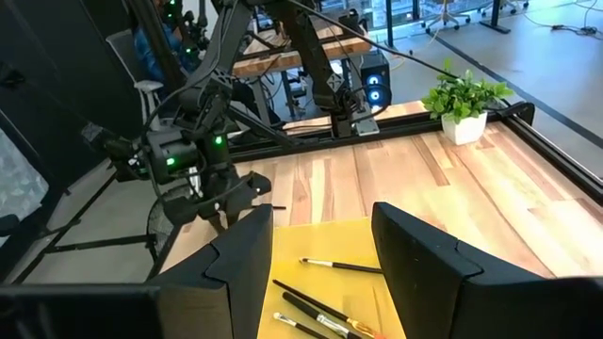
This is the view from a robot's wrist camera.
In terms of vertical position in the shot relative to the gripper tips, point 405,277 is further down.
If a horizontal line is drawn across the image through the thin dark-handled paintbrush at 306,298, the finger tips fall above it.
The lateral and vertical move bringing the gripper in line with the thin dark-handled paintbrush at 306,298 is 0.002m to the left and 0.272m down.
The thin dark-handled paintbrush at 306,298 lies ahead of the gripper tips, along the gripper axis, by 0.246m.
